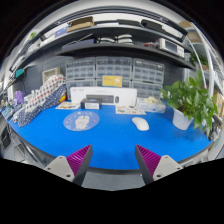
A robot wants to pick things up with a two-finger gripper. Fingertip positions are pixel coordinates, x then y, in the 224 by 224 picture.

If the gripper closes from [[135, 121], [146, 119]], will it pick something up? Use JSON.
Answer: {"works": false, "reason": "finger_hits_object"}

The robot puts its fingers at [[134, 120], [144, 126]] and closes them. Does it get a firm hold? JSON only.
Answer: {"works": false, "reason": "too_narrow"}

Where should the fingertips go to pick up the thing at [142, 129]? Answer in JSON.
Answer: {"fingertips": [[134, 126], [149, 127]]}

